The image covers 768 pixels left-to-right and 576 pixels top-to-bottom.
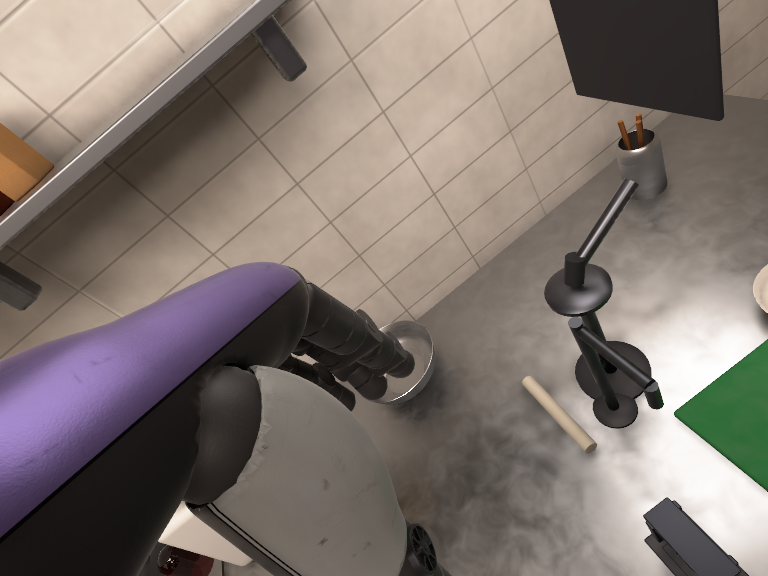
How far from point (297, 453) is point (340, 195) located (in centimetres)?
115.1

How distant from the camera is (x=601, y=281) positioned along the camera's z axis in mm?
784

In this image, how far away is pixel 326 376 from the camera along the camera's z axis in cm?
33.9

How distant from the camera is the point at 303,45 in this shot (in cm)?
100.9

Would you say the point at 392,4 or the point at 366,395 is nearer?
the point at 366,395

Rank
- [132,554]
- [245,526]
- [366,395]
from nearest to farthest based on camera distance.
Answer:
[132,554] < [245,526] < [366,395]

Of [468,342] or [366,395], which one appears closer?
[366,395]

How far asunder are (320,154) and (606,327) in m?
0.86

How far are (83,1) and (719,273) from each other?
148.6 centimetres

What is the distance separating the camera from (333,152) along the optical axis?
115.8 cm

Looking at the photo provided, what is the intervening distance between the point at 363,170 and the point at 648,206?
0.83 m

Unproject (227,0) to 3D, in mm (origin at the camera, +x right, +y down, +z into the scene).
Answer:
(-333, -612, 917)

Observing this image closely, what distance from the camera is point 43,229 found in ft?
3.29

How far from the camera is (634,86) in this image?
63.0 cm

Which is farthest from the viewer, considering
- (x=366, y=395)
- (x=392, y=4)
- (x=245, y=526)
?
(x=392, y=4)

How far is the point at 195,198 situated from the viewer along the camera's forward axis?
3.574ft

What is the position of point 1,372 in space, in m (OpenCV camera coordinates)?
(-0.080, 0.018, 0.090)

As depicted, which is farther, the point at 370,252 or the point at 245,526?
the point at 370,252

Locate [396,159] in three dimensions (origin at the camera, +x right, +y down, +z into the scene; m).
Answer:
(0.036, -0.368, 1.233)

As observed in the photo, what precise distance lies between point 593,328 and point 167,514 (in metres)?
0.91

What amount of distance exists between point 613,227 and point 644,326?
357 millimetres

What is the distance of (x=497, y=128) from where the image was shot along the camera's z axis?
1.30 meters

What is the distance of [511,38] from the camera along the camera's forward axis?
3.872ft
